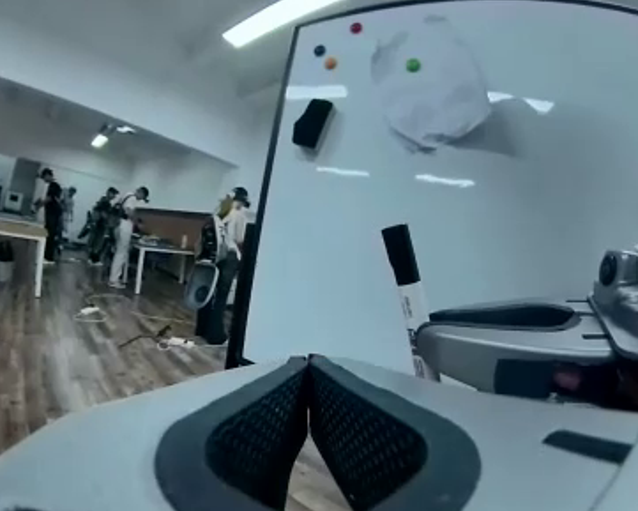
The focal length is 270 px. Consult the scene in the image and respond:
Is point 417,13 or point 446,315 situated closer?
point 446,315

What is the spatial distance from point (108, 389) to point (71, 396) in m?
0.238

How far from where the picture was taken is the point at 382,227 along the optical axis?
47.5cm

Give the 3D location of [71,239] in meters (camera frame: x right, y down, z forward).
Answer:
(-4.170, -0.165, 3.482)

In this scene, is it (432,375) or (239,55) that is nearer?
(432,375)

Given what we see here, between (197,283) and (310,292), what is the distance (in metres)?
2.052

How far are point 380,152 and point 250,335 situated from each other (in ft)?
1.549

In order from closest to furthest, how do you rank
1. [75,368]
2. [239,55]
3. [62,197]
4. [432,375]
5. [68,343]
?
1. [432,375]
2. [75,368]
3. [68,343]
4. [239,55]
5. [62,197]

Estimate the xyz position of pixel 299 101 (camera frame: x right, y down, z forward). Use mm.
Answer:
(-41, -355, 556)

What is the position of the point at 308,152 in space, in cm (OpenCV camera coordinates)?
(-2.1, -21.8, 54.1)

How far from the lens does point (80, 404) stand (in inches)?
42.74

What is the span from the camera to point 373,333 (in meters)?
0.474

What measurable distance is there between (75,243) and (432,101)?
534.2 centimetres

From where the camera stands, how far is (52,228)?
297.9 centimetres

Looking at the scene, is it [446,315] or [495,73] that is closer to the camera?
[446,315]

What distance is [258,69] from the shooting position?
277.6cm

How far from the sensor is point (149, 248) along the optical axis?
319.4 cm

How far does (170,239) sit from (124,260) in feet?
2.377

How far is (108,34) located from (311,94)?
300.5cm

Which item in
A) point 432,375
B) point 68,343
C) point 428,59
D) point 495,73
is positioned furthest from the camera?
point 68,343

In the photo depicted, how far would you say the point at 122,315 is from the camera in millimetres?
2423

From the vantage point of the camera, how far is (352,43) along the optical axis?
506mm

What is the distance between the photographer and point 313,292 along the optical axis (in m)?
0.524
